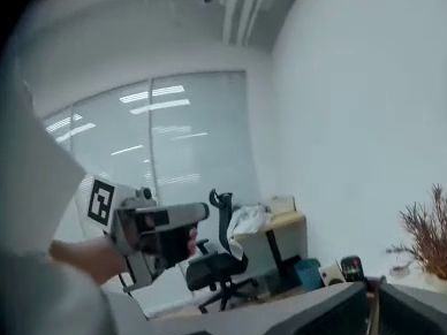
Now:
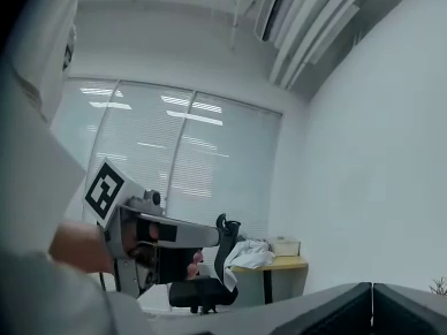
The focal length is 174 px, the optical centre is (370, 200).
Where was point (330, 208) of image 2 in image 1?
[311, 156]
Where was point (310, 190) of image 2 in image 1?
[290, 143]
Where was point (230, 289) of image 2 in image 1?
[240, 258]
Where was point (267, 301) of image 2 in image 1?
[277, 258]
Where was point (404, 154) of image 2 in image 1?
[371, 84]
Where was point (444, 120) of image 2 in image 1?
[406, 40]
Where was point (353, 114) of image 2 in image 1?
[315, 53]
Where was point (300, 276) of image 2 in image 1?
[301, 229]
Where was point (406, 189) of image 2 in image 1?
[376, 120]
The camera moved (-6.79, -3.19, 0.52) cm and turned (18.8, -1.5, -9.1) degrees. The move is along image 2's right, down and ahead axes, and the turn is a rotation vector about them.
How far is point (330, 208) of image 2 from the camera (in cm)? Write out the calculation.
In image 1: (311, 156)
Lens distortion: small
Without the rotation = (311, 156) rotated by (-18.8, 1.5, 9.1) degrees = (321, 206)
Shift in x = 321 - 330 = -9 px, too small to triangulate
Depth by eye ≈ 113.9 cm
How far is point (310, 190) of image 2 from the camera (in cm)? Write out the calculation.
In image 1: (290, 143)
Lens distortion: too large to triangulate
Depth by eye ≈ 147.2 cm
